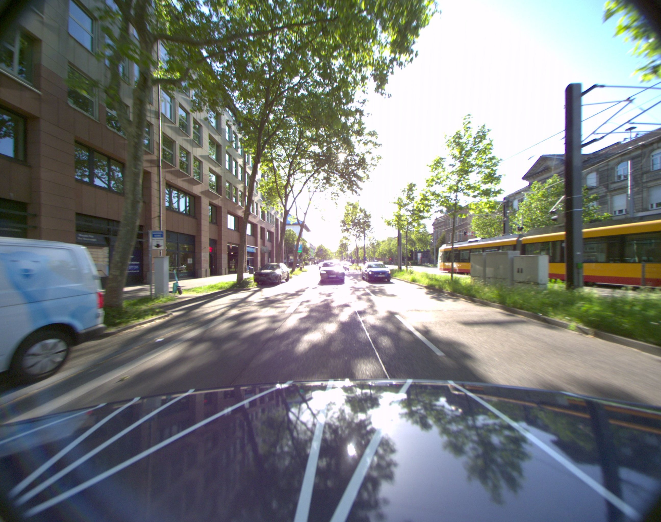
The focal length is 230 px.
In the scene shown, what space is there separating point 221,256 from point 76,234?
44.3ft

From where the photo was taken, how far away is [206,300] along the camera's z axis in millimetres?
10277

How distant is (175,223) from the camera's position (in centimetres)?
1798

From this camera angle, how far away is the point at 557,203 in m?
30.6

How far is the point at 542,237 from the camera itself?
1439 centimetres

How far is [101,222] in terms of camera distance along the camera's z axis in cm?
1251

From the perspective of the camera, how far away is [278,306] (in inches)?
351

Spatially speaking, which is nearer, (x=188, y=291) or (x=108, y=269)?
(x=108, y=269)

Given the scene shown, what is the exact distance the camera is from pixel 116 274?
579cm

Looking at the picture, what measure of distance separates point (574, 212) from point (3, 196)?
20.7 meters

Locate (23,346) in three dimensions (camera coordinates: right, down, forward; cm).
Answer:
(-404, 108, 304)

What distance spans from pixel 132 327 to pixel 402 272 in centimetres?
1661

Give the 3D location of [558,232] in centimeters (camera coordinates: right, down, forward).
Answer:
(1312, -178, 1341)

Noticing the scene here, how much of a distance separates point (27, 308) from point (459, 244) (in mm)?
26770

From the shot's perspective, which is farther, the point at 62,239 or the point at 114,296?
the point at 62,239

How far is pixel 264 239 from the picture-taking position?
1552 inches

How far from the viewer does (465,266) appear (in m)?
22.4

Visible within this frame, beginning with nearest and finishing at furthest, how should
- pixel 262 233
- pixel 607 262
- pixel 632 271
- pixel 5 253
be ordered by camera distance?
pixel 5 253, pixel 632 271, pixel 607 262, pixel 262 233

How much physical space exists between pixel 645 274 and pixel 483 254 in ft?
19.5

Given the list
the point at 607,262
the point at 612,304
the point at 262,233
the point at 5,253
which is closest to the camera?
the point at 5,253

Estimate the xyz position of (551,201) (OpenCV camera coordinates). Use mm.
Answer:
(27908, -7824, 29511)

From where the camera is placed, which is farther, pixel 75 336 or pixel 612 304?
pixel 612 304

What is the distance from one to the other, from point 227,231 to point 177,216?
24.7ft
